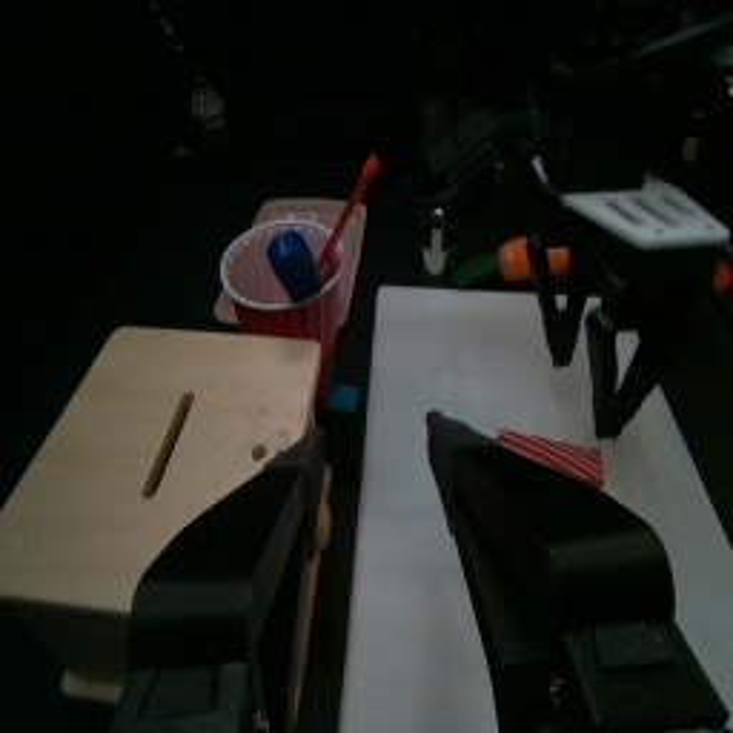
Question: What's the z-distance of the spot at (x=491, y=382) from the camera? I need it in cm. Roughly is fine.
Answer: 43 cm

Question: Quick one: the spot at (x=439, y=694) nearer the lens than the spot at (x=450, y=322)? Return a boolean.
Answer: true

Question: Okay, the spot at (x=167, y=35) versus the spot at (x=459, y=611): which one's closer to the camera?
Answer: the spot at (x=459, y=611)

Question: Compute the depth of the spot at (x=445, y=382) in camera coordinates. I need it in cm. Roughly is fine.
Answer: 43 cm

Question: Please report the distance between the lens and the spot at (x=393, y=261). I need it in cm. Roughly is fine.
Answer: 55 cm

Question: What is the Euclidean distance between the spot at (x=167, y=35) and the spot at (x=459, y=611)? I need it in cm. Roughly is fine.
Answer: 81 cm

Question: How far apart, point to point, are the spot at (x=445, y=382) and the spot at (x=439, y=694)? I need it in cm. Roughly is fine.
Answer: 21 cm

Question: Tell me how far it is between the spot at (x=491, y=382) and the spot at (x=393, y=261). I need it in cm. Roughly is fine.
Answer: 18 cm

